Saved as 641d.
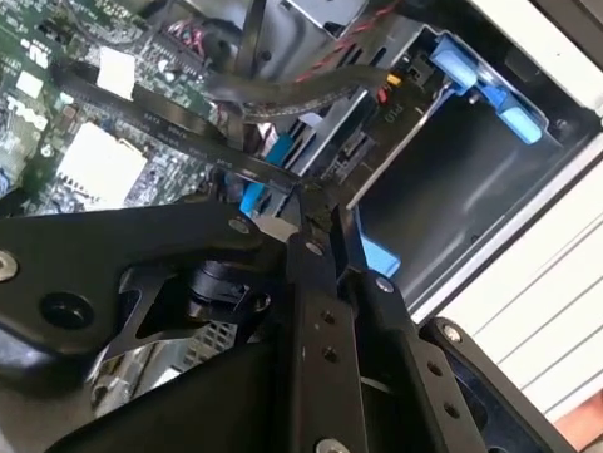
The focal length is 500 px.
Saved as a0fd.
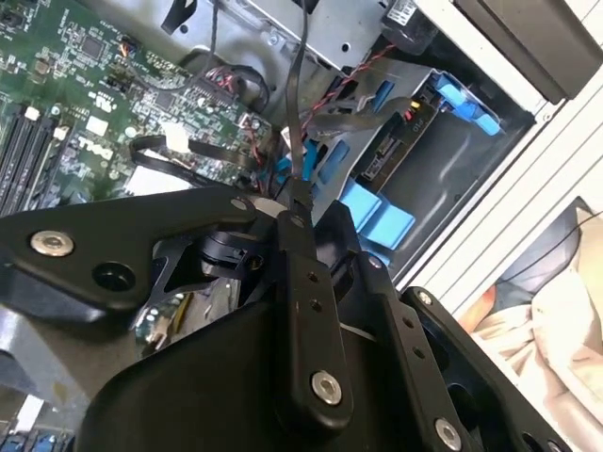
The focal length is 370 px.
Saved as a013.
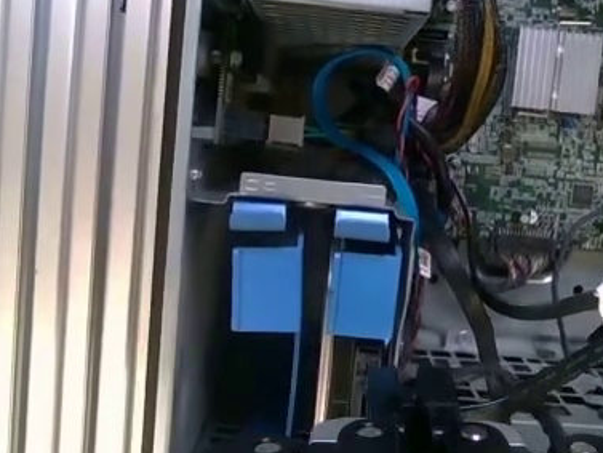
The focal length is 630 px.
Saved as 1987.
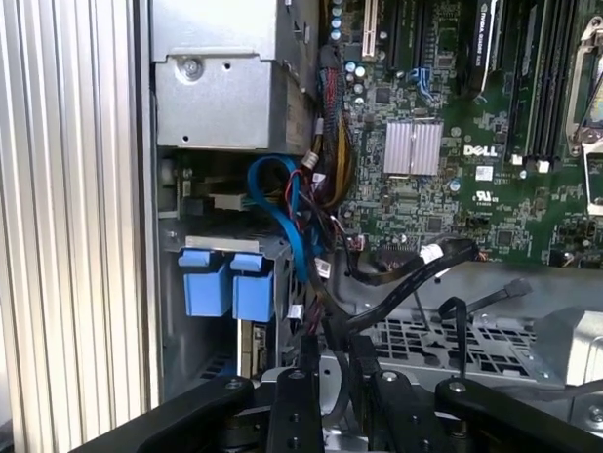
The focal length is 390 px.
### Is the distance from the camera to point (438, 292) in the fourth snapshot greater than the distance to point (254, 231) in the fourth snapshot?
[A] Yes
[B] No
A

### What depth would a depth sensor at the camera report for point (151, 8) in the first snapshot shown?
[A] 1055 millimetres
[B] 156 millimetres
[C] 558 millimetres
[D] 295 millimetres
D

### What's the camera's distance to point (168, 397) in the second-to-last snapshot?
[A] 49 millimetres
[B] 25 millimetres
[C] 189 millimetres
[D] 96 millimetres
C

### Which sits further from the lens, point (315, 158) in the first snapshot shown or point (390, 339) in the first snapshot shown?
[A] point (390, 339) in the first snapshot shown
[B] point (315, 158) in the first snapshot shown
B

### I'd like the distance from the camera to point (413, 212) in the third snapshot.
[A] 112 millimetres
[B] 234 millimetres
B

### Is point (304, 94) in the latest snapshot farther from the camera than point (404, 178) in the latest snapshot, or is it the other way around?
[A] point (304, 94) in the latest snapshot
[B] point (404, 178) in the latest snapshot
B

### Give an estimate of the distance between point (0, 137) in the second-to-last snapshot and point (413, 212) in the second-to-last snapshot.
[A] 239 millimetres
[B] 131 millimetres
A

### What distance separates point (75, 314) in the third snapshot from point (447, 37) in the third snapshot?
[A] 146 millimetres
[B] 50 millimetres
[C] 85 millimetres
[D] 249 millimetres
D

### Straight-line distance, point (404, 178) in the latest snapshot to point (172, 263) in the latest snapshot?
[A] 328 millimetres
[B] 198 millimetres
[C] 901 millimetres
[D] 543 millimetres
B

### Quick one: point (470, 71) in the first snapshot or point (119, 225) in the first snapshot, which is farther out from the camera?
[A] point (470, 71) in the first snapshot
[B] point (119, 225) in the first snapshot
A

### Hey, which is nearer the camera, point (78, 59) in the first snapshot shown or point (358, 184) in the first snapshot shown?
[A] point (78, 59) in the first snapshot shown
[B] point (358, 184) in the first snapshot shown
B

